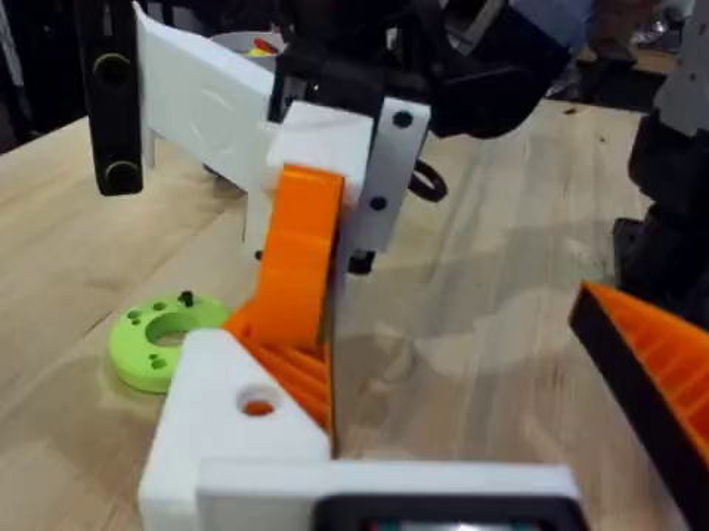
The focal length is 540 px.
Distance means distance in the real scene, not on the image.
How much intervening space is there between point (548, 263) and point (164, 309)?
347 millimetres

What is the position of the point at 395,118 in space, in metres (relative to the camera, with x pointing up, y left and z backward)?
(0.058, -0.016, -0.214)

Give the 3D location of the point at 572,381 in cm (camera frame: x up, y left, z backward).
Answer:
(-8.3, -15.6, -39.4)

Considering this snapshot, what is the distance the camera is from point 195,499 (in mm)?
115

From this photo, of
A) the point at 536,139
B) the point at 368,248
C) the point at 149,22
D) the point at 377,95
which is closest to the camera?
the point at 377,95

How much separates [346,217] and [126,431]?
0.799 ft

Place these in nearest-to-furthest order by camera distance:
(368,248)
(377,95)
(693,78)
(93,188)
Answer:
(377,95), (368,248), (693,78), (93,188)

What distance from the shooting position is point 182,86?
0.262 metres

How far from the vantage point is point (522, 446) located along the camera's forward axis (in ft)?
1.129

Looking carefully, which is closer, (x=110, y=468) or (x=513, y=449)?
(x=110, y=468)

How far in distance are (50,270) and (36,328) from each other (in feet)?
0.254

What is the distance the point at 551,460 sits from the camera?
0.336m

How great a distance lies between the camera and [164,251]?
1.619 ft

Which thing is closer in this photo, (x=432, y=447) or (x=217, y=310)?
(x=432, y=447)

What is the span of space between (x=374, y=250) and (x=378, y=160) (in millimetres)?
42

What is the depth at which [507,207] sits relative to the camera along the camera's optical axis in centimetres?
60.0

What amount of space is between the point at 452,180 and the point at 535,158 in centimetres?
14.0

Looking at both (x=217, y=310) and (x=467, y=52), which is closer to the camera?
(x=467, y=52)

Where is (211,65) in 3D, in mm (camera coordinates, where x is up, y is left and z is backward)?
(93, 66, -247)

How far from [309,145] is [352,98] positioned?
0.044 metres

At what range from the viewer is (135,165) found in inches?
12.08

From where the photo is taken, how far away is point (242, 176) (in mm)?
259

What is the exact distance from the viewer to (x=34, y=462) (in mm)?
310
